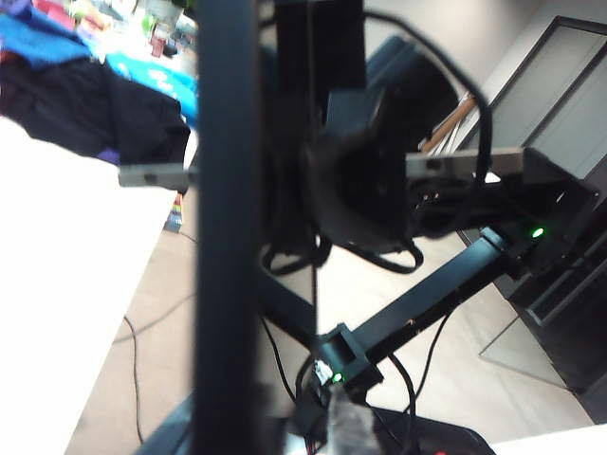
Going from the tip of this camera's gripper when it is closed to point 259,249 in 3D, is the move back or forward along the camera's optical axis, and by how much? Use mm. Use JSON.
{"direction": "back", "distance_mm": 28}

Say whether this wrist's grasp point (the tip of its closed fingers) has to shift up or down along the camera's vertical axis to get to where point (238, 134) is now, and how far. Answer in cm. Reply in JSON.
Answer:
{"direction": "up", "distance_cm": 5.3}

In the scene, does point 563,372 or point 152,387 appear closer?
point 152,387

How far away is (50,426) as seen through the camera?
39.5 centimetres

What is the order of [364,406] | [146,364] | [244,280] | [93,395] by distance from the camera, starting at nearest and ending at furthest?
1. [244,280]
2. [364,406]
3. [93,395]
4. [146,364]

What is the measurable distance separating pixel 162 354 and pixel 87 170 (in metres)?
0.942

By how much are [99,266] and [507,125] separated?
485.2 cm

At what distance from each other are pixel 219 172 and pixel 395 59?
227mm

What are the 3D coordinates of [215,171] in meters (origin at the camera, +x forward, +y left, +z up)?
(0.066, 0.015, 0.009)

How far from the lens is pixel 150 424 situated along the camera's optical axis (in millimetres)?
1282

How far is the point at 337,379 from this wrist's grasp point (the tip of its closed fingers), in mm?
416

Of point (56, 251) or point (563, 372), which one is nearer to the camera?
point (56, 251)

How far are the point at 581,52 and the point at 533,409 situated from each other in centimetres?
334.6

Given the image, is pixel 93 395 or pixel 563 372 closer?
pixel 93 395

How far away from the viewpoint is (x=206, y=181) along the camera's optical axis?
66 millimetres

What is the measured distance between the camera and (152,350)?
4.905 ft

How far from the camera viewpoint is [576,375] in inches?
124.28

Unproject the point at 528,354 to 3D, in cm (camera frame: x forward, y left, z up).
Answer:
(327.5, -164.2, -95.0)

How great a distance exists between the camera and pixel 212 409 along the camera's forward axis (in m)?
0.064

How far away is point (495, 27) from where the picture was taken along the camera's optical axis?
4.611 metres

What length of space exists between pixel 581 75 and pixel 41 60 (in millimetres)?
4540

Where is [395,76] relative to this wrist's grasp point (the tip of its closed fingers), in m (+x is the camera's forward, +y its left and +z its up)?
(0.163, -0.059, 0.129)

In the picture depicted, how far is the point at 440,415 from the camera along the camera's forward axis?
2.107 m

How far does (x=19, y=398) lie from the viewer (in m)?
0.399

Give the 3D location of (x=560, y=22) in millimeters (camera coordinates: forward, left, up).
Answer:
(4423, -2548, 2120)

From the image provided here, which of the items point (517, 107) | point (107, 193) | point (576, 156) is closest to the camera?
point (107, 193)

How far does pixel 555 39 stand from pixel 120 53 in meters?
4.691
